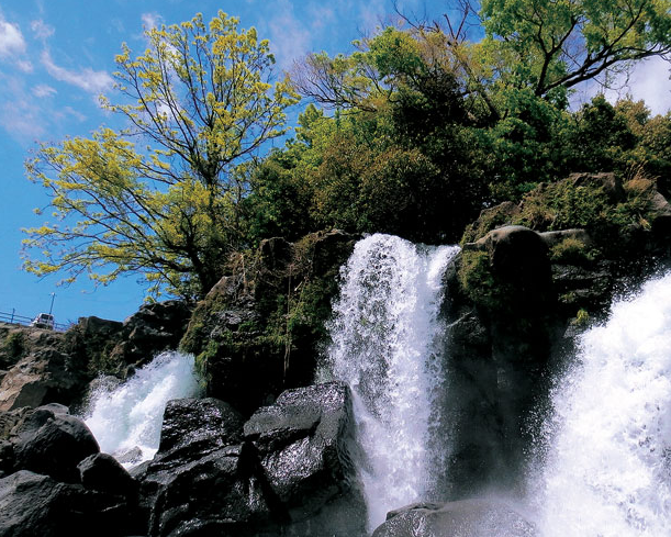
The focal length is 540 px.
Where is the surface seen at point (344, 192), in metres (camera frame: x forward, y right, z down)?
(16.20, 0.28, -2.26)

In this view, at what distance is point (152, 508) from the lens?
9.47 meters

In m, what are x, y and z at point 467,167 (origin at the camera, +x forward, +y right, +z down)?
(16.19, 3.99, -3.05)

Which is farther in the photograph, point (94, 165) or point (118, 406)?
point (94, 165)

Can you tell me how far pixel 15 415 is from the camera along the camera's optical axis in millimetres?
13642

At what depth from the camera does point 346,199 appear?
16.2 meters

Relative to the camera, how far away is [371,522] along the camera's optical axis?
8.87m

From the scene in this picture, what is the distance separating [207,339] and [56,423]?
3589mm

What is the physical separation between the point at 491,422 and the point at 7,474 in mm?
9301

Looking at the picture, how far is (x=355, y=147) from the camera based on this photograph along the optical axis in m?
17.2

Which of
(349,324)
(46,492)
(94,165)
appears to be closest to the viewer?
(46,492)

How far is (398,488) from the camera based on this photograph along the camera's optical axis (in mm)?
9573

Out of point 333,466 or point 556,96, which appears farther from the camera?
point 556,96

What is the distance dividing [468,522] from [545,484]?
2217mm

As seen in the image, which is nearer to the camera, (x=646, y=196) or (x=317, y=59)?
(x=646, y=196)

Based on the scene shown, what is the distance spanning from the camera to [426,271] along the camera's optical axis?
11.7 m

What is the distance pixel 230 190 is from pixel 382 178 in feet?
20.9

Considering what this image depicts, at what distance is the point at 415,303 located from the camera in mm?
11306

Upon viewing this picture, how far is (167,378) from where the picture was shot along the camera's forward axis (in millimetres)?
15783

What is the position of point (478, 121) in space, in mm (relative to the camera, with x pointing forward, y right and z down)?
(18375, 4895, -5032)

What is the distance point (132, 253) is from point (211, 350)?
9725 mm

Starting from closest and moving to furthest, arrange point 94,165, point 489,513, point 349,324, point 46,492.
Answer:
1. point 489,513
2. point 46,492
3. point 349,324
4. point 94,165

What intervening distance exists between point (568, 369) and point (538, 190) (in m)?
4.66
